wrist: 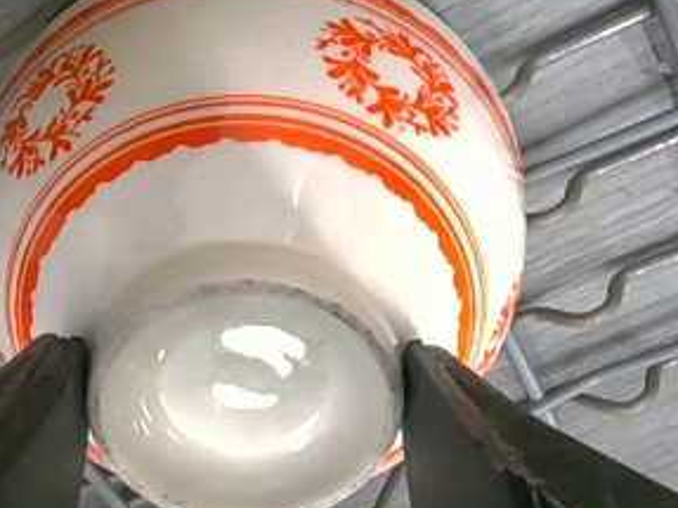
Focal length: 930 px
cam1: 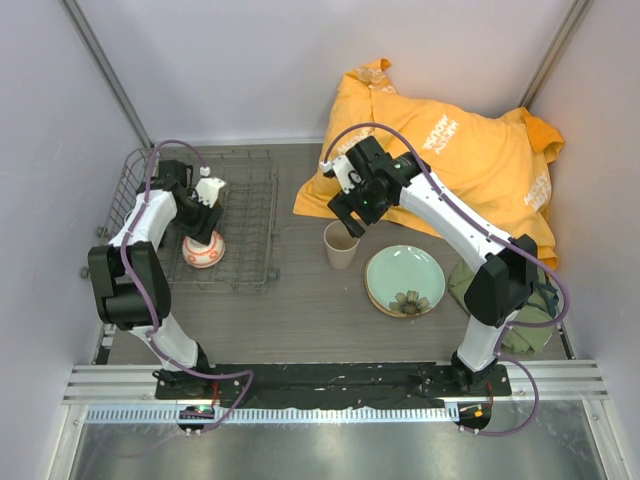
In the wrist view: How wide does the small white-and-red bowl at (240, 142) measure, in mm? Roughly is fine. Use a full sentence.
For the small white-and-red bowl at (240, 142), the width is 86 millimetres.

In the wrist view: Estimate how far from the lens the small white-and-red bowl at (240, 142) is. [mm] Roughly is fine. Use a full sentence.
The camera is separated from the small white-and-red bowl at (240, 142) by 138 millimetres.

